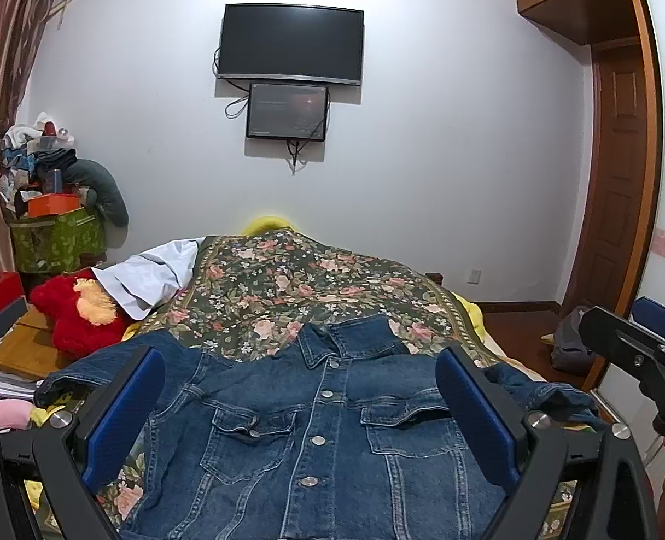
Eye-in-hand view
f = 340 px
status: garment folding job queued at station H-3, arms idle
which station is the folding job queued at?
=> The folding job is queued at station H-3.
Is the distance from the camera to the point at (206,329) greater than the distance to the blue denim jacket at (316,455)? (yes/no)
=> Yes
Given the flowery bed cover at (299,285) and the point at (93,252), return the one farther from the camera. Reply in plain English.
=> The point at (93,252) is more distant.
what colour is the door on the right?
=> The door on the right is brown.
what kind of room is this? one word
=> Bedroom
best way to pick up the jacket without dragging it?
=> Grip both shoulders, lift slowly
